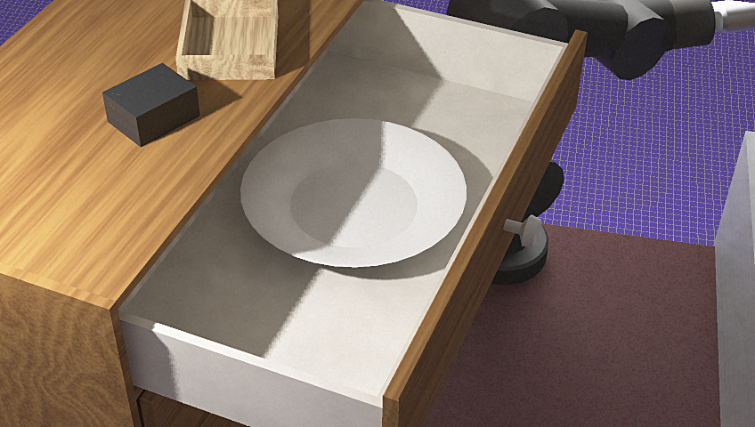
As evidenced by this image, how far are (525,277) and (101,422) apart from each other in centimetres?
77.9

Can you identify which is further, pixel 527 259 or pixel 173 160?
pixel 527 259

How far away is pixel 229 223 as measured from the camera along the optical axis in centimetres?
105.2

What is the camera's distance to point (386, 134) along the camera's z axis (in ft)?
3.68

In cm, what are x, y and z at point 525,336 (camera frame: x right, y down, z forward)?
(19.3, 16.1, 152.5)

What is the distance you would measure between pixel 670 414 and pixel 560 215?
4.926 ft

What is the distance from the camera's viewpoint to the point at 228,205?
1071 millimetres

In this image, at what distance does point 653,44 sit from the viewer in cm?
161.2

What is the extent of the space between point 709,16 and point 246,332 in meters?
0.94

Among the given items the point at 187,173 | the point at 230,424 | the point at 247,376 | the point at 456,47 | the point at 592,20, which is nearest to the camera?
the point at 247,376

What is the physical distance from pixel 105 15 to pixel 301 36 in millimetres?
191

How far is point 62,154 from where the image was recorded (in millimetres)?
964

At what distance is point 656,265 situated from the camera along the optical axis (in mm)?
1626

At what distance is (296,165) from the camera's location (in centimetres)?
109.9

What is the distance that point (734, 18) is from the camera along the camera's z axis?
1579 mm

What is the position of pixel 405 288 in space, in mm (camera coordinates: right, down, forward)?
(24, 64, 995)

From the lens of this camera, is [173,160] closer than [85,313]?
No
